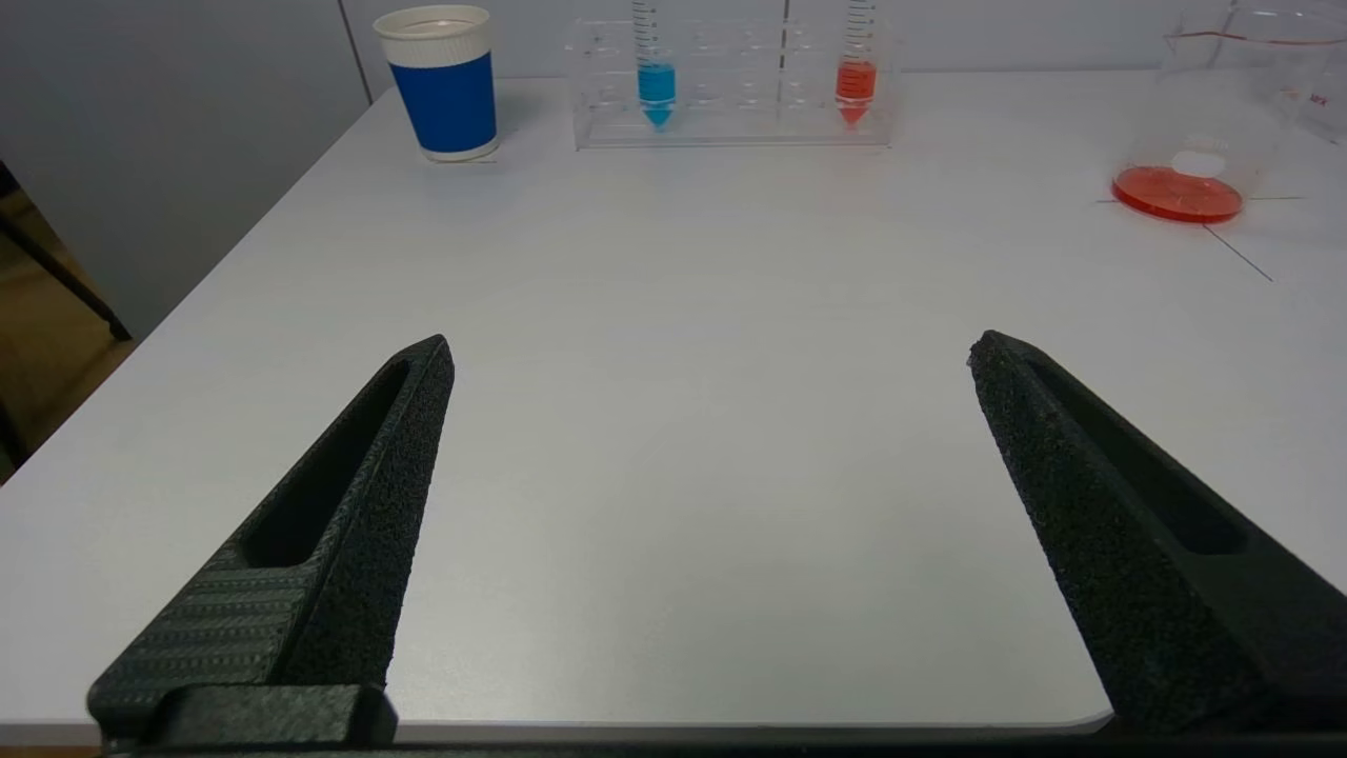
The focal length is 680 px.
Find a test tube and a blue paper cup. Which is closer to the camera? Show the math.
Test tube: at (657, 80), depth ≈ 50.0 cm
Blue paper cup: at (437, 43), depth ≈ 45.1 cm
Compare the depths: 45.1 < 50.0
Closer to the camera: blue paper cup
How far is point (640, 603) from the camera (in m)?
0.23
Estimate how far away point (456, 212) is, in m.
0.45
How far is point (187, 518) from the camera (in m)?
0.27
